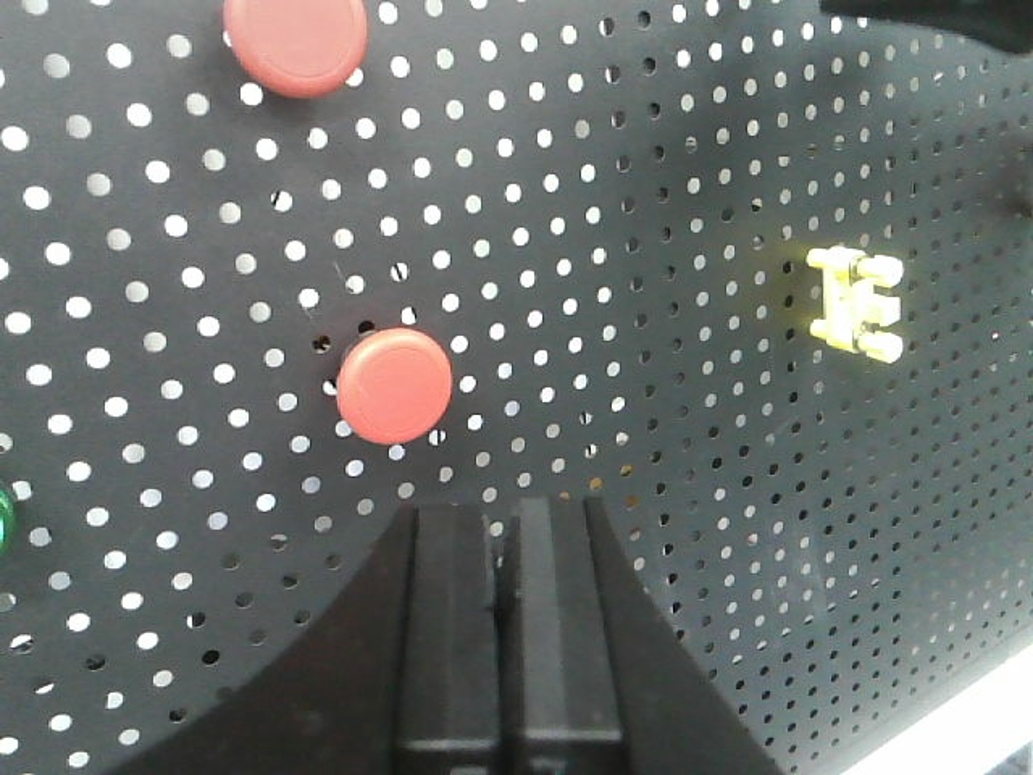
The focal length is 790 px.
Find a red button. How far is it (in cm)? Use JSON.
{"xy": [396, 386], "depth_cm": 25.6}
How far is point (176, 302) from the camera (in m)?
0.235
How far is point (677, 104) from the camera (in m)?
0.300
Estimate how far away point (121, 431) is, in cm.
23.8
